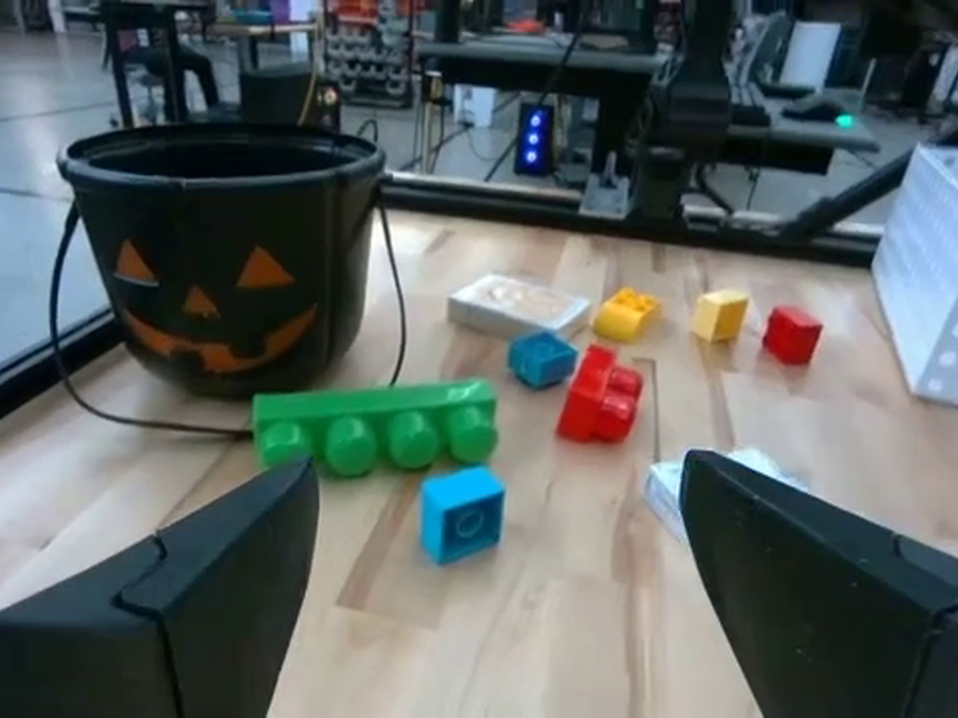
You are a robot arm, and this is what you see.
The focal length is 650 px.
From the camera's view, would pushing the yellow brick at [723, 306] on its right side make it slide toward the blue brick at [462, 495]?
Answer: yes
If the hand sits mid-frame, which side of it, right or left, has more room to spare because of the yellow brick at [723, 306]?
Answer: left
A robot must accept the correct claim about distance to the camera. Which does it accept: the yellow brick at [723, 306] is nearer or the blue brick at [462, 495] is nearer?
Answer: the blue brick is nearer
